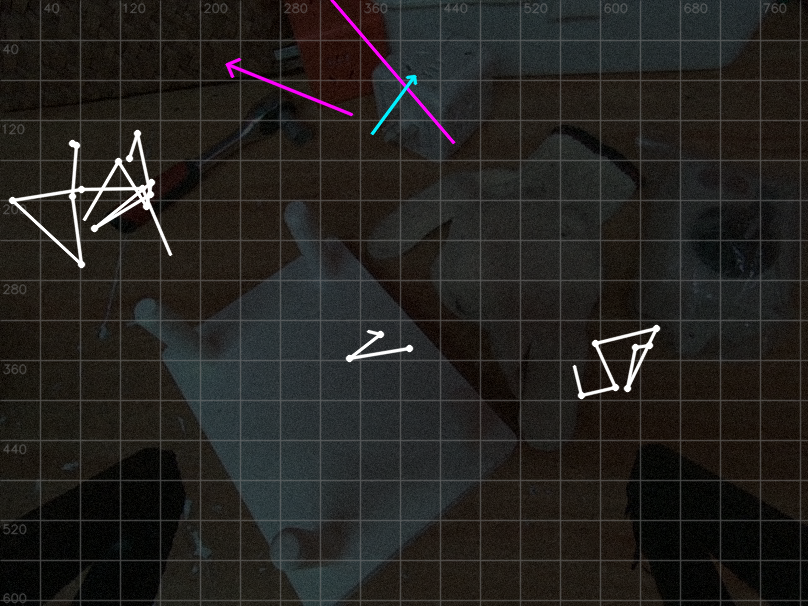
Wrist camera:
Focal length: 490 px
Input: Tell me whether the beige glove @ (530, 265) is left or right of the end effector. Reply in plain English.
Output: The answer is right.
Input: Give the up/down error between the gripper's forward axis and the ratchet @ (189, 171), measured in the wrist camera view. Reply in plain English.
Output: 0.2 cm up relative to the gripper axis.
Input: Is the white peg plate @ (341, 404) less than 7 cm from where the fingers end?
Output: no
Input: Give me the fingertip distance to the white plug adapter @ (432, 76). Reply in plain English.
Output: The gap is 25.7 cm.
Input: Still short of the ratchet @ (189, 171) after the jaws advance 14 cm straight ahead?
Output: yes
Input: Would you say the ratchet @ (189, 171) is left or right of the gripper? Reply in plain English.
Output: Left, that's it.
